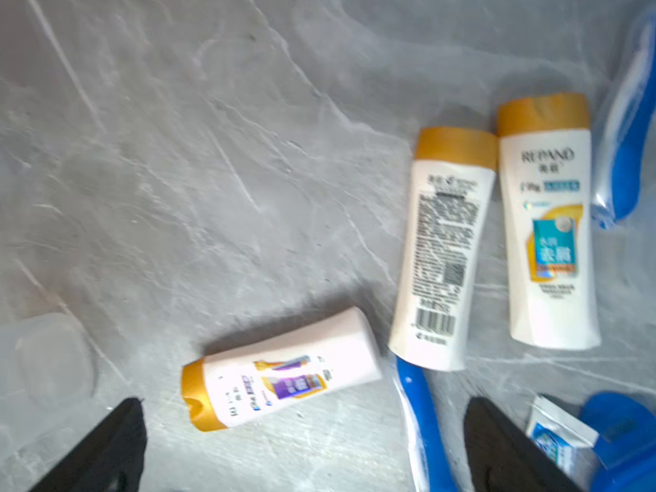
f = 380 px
tool-frame up/down offset to the toothbrush at (428, 434) (cm; count down as positive):
+11.4
fingertip plane to the toothbrush at (428, 434) (cm):
7.3
required lateral move for the toothbrush at (428, 434):
right
